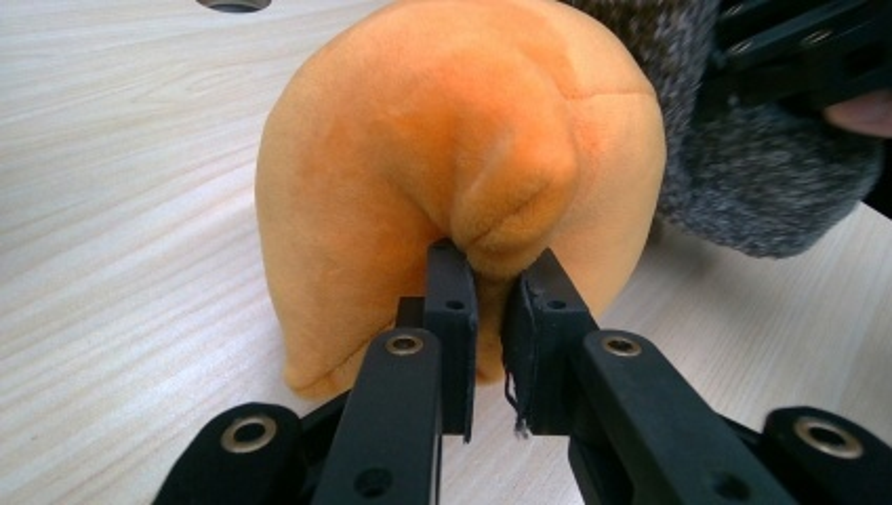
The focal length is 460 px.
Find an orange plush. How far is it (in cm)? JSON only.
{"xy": [465, 123], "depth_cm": 8.4}
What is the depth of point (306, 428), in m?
0.066
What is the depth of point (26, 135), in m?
0.198
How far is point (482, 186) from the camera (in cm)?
8.4
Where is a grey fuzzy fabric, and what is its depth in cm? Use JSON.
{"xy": [768, 173], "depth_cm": 16.2}
